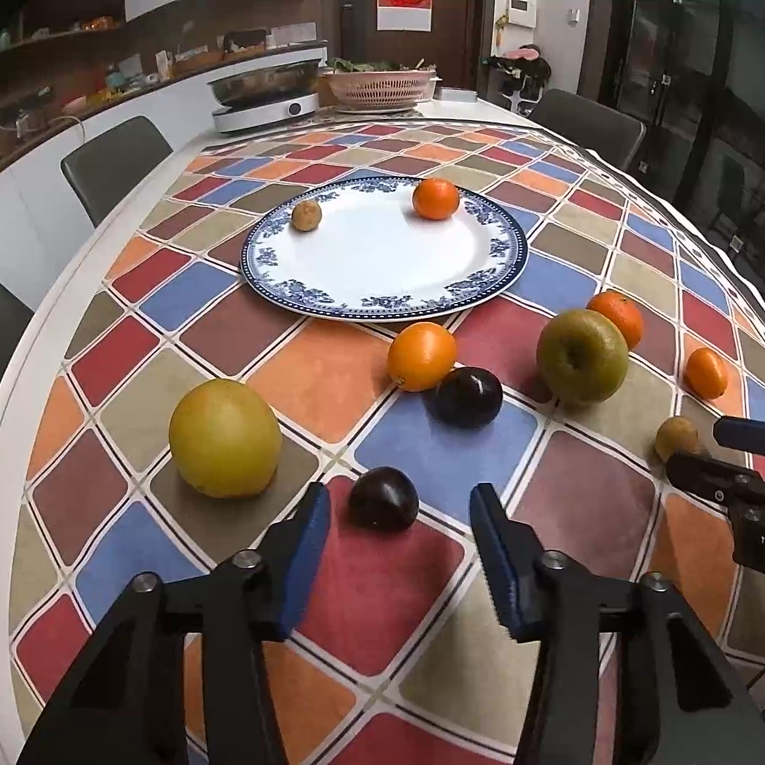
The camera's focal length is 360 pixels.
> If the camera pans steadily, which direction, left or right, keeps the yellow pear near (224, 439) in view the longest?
left
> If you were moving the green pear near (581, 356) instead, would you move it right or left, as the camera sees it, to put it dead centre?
left
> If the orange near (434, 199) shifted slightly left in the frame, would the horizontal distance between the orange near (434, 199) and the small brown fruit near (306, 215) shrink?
yes
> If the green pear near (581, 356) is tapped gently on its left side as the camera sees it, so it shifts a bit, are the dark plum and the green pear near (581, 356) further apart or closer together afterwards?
further apart
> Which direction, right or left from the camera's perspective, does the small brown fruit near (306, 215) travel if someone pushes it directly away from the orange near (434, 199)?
left
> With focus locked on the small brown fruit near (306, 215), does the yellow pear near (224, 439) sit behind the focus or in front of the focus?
in front of the focus
